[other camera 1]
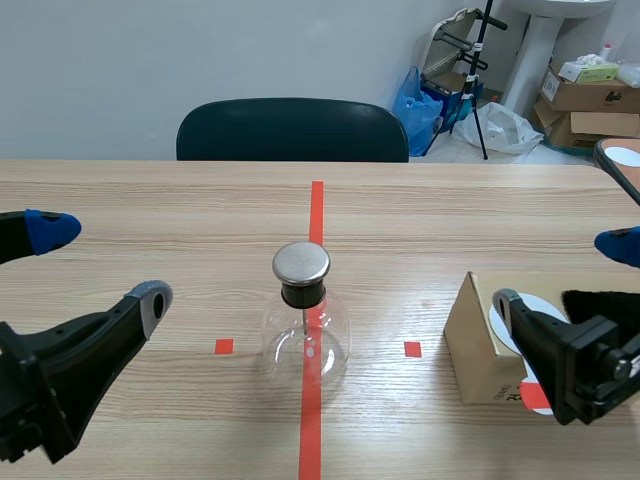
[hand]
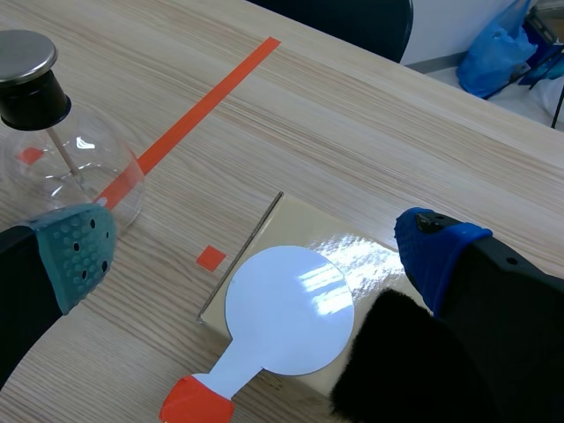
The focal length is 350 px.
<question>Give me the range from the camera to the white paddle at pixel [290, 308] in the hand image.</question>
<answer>7.3 inches.</answer>
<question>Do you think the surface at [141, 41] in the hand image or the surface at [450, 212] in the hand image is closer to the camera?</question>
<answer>The surface at [450, 212] in the hand image.</answer>
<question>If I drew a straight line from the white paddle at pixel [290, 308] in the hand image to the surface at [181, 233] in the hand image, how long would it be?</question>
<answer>6.5 inches.</answer>
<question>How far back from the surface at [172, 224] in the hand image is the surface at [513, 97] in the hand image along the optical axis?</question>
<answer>50.1 inches.</answer>
